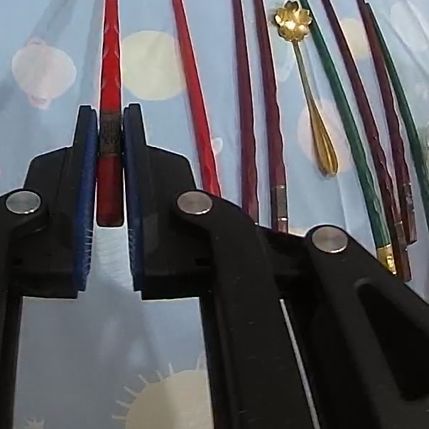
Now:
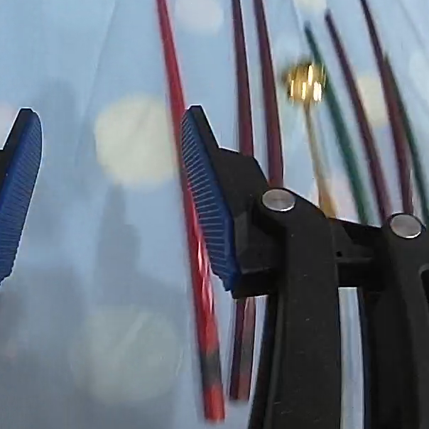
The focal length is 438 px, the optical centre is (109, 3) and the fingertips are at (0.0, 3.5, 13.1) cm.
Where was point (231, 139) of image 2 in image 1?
[230, 65]
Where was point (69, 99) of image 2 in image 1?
[92, 31]
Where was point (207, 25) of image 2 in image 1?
out of view
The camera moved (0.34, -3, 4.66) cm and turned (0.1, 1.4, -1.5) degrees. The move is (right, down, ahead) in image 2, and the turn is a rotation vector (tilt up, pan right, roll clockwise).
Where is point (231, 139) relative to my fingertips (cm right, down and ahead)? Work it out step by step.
Same point in image 1: (230, 65)
Lens distortion: too large to triangulate
Depth ≈ 20.8 cm
Right of the camera ≈ 6.1 cm
Down from the camera ≈ 6.9 cm
Offset = (right, down, depth) − fingertips = (6.1, 6.9, 20.8) − (0.0, 3.5, 13.1) = (6.1, 3.4, 7.7) cm
Between the fingers? no
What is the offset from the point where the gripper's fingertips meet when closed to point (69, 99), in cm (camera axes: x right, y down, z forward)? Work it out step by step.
Same point in image 1: (92, 31)
Lens distortion: small
With the camera's turn undone = (92, 31) rotated by (-0.1, -1.4, 1.5) degrees = (81, 31)
Parallax in y = 31 − 99 = -68 px
Pixels from centre = 31 − 3 = 28 px
Depth = (focal length × move down − pixels from centre × move ahead) ÷ parallax = (438 × (-3) − 28 × 4.66) ÷ (-68) = (-1314 − 130.48) ÷ (-68) = -1444.48 ÷ (-68) = 21.2 cm
Right of the camera = (x − centre x) × depth ÷ focal length = (69 − 109) × 21.2 ÷ 438 = -1.9 cm
Down from the camera = (y − centre y) × depth ÷ focal length = (99 − 3) × 21.2 ÷ 438 = 4.6 cm
Offset = (right, down, depth) − fingertips = (-1.9, 4.6, 21.2) − (0.0, 3.5, 13.1) = (-1.9, 1.1, 8.1) cm
Between the fingers? no
